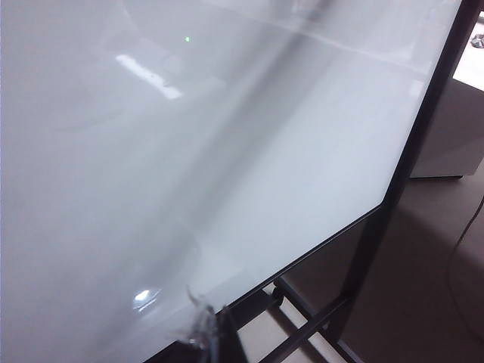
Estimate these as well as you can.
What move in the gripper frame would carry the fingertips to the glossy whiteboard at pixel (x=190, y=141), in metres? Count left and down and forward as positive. 0.044, 0.037, 0.220
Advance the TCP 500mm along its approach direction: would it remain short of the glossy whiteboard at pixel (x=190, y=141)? nope
